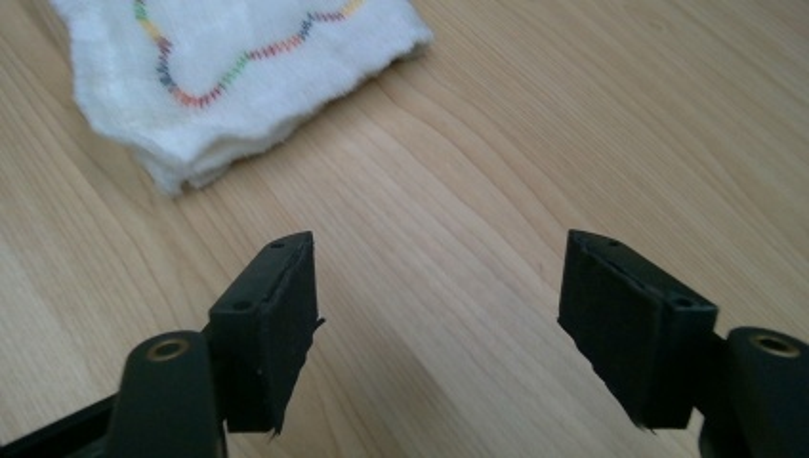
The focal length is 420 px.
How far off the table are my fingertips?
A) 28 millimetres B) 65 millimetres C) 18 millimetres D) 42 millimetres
D
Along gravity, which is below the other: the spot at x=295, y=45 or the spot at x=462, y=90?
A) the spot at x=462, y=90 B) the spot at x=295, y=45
A
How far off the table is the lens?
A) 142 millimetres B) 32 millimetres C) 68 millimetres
A
